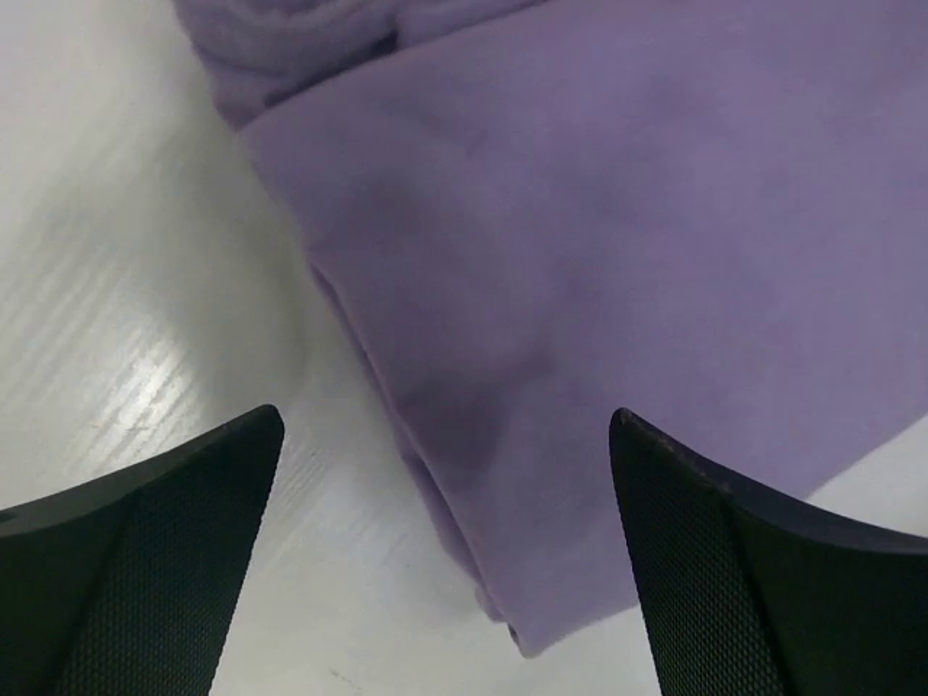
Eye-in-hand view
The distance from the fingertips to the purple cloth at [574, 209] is 6.9 cm.
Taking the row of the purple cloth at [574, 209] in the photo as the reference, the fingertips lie below it.
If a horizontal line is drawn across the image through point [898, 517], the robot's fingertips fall above it.
